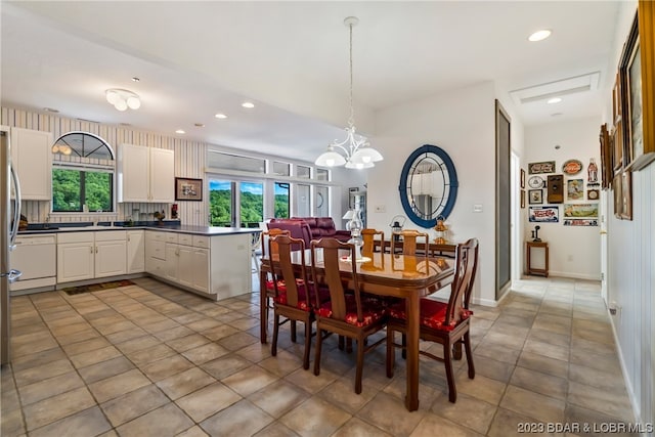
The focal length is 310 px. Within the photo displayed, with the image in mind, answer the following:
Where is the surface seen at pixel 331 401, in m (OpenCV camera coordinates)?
(0.02, 1.13, 1.91)

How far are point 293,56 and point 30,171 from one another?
433 cm

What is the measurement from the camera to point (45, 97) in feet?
13.6

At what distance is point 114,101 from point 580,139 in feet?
23.8

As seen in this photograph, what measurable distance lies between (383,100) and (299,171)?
5264mm

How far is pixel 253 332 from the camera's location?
3.02 meters

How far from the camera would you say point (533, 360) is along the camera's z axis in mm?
2438

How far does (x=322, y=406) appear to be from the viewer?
1.86 meters

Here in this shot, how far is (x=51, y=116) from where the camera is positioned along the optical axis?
4.95m

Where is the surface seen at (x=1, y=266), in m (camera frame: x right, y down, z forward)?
(-2.42, 0.36, 2.29)

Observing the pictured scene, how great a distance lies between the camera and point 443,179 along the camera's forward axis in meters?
4.16

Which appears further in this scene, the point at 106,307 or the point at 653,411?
the point at 106,307

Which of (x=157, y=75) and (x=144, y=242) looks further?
(x=144, y=242)

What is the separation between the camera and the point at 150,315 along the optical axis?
3.49 meters

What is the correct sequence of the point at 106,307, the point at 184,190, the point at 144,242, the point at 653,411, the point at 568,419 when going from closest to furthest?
1. the point at 653,411
2. the point at 568,419
3. the point at 106,307
4. the point at 144,242
5. the point at 184,190

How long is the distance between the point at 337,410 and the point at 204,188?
614cm

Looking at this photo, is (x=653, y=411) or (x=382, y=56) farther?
(x=382, y=56)

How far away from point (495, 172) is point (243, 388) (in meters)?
3.57

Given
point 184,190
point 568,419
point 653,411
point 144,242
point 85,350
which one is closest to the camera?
point 653,411

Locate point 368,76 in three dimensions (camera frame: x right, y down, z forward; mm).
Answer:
(490, -1681, 3643)

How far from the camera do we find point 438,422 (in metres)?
1.72

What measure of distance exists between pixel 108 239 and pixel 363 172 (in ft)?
25.4

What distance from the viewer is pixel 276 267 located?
2.59 metres
